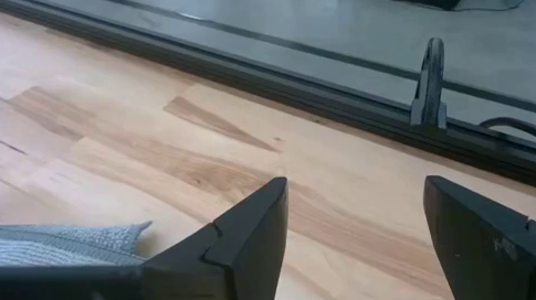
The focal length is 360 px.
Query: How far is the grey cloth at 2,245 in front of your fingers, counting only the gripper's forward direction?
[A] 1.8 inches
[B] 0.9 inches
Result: [A] 1.8 inches
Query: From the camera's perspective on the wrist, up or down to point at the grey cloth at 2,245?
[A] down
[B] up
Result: [A] down
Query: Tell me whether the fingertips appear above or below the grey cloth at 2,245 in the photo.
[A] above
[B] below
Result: [A] above
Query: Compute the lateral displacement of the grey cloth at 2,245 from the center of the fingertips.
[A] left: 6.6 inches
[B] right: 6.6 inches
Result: [A] left: 6.6 inches
